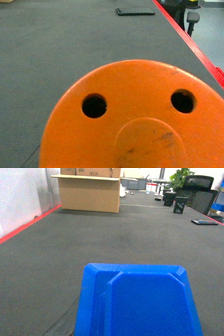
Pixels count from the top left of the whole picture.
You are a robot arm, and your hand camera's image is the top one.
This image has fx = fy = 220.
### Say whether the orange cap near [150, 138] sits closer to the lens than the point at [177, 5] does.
Yes.

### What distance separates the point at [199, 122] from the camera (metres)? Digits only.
0.083

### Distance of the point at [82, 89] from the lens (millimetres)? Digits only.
86

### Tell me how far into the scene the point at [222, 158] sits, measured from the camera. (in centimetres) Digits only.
7.9

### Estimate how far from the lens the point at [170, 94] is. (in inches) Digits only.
3.4

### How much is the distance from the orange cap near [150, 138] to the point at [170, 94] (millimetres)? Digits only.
19

